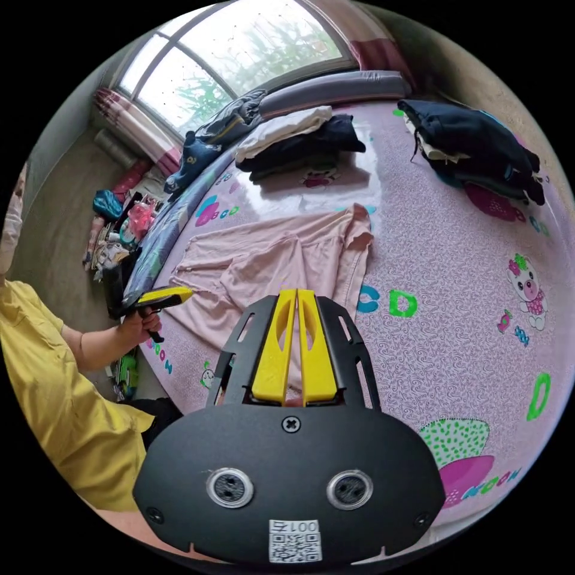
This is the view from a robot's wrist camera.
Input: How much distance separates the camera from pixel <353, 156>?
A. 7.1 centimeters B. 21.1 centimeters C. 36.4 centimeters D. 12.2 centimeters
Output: C. 36.4 centimeters
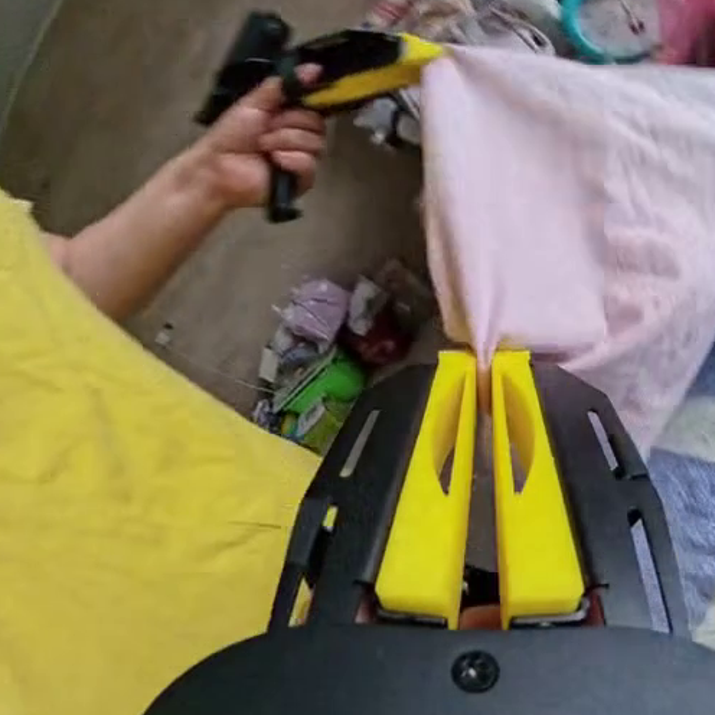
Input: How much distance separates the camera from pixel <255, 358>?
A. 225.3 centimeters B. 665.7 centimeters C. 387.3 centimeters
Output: A. 225.3 centimeters
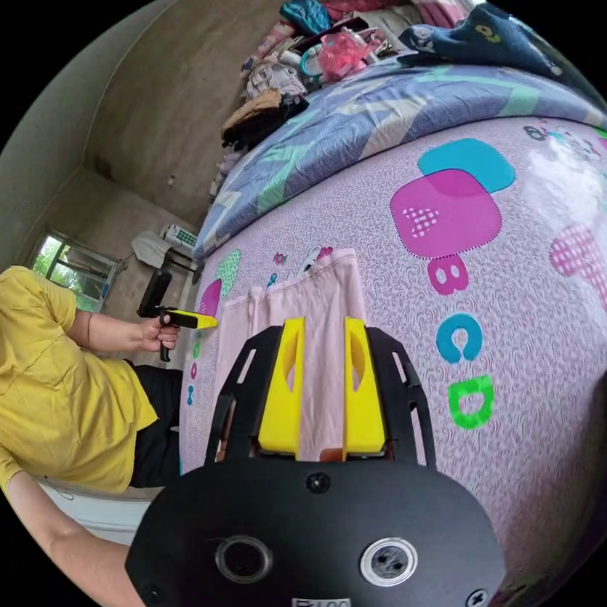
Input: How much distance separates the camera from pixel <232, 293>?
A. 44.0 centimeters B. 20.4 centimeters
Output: A. 44.0 centimeters
